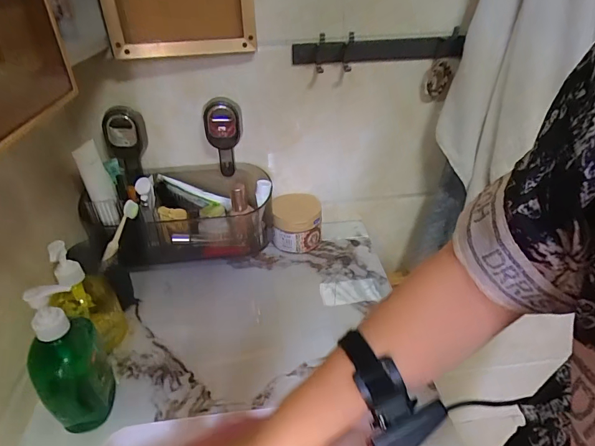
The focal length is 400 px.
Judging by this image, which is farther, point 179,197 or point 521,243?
point 179,197

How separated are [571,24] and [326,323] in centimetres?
56.1

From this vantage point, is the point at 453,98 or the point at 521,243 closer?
the point at 521,243

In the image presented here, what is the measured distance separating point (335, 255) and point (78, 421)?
46.4 cm

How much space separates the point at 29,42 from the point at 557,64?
0.65 meters

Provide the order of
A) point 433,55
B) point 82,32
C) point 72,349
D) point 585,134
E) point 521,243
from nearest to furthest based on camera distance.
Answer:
point 585,134 < point 521,243 < point 72,349 < point 82,32 < point 433,55

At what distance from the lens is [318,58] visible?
2.102ft

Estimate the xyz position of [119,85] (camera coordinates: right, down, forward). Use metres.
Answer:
(-0.288, -0.223, 0.642)

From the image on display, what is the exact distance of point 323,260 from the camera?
2.409ft

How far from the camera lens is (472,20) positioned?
0.57m

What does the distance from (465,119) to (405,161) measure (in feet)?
0.48

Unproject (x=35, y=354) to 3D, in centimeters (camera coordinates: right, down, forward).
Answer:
(-27.3, 13.6, 41.1)

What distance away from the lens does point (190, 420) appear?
1.574 ft

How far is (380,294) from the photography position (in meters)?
0.65

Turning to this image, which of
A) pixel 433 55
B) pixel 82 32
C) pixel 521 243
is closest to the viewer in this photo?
pixel 521 243

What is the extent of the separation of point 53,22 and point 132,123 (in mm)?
285

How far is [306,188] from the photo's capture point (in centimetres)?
78.5

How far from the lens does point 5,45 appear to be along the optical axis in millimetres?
333

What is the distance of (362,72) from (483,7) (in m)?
0.19

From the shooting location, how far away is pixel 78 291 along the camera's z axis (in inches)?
21.09

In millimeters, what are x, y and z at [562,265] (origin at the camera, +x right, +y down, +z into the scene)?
(173, 28, 258)

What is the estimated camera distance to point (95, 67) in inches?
23.94

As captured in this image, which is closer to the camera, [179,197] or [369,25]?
[369,25]
